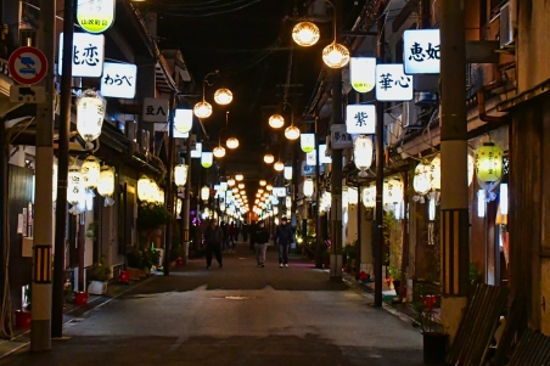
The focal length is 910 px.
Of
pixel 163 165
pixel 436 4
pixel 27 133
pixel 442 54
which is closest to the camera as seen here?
pixel 442 54

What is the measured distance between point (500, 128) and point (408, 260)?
36.4 feet

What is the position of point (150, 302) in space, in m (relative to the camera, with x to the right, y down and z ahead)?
(-3.49, 3.33, 25.56)

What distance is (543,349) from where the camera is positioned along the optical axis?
37.4 ft

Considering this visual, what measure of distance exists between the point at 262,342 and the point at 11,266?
543 cm

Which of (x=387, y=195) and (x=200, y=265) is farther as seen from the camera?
(x=200, y=265)

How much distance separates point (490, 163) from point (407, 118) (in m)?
11.9

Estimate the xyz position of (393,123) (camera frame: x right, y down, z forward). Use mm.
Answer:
(4222, -2122, 32434)

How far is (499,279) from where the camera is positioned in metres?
20.0

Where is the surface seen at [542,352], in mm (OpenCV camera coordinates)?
(3337, 2113, 11405)

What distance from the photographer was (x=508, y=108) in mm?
15348

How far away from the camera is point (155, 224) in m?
38.2

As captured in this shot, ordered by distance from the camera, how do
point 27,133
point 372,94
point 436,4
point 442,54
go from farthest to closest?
point 372,94
point 436,4
point 27,133
point 442,54

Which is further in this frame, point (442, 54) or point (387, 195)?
point (387, 195)

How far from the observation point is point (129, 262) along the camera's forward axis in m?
37.4

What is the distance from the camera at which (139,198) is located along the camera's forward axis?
38375mm

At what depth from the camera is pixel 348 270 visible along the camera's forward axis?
3912cm

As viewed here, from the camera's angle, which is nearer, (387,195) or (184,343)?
(184,343)

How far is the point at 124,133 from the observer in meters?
33.3

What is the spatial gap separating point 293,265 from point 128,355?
107 ft

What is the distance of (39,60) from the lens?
14.8 m

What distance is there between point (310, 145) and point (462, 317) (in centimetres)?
3521

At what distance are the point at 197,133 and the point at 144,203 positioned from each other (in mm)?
27986
